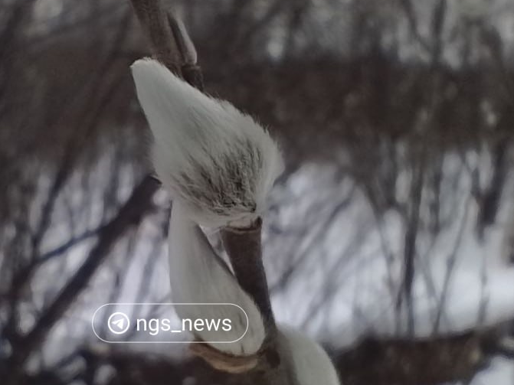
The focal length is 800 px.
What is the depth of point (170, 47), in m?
0.089
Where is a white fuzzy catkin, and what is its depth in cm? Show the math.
Pixel: (207, 149)
Edge pixels: (135, 63), (260, 216)
Apparent span = √((260 − 135)² + (216 − 63)²) = 198 px
True span ≈ 2.2 cm
Distance from the camera = focal length × true span ÷ apparent span = 800 × 2.2 ÷ 198 = 8.9 cm
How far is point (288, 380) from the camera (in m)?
0.117
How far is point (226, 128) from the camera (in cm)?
8.9
